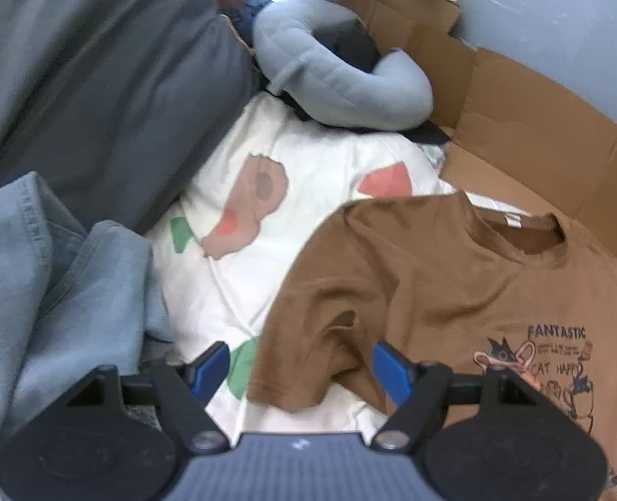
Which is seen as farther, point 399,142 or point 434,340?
point 399,142

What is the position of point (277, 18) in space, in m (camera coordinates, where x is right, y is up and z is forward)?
(-0.038, 0.312, 0.334)

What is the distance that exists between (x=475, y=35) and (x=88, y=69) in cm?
58.5

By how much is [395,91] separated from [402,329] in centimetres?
29.5

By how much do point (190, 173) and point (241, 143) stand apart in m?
0.075

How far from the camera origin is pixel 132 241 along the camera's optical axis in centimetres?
26.9

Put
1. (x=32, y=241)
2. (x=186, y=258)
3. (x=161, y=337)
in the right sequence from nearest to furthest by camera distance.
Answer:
(x=32, y=241) < (x=161, y=337) < (x=186, y=258)

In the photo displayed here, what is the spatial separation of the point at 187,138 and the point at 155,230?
12.3cm

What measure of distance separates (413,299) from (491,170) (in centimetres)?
38.5

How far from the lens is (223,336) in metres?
0.272

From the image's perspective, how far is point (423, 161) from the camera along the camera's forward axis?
0.396m

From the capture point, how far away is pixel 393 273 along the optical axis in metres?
0.282

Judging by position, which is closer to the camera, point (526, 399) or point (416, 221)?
point (526, 399)

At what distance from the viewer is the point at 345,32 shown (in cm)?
38.7

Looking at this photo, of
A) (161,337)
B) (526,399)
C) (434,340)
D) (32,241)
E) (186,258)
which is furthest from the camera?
(186,258)

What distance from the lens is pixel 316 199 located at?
1.157ft

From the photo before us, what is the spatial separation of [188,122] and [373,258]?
0.254 meters

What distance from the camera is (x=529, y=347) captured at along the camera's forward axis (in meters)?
0.282

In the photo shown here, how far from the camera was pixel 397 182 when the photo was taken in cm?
36.2

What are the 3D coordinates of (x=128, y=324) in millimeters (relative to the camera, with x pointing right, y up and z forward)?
(-141, -57, 213)

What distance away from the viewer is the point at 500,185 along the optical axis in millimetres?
476

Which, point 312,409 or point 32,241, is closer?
point 32,241

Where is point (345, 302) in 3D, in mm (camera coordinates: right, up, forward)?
(34, -48, 283)
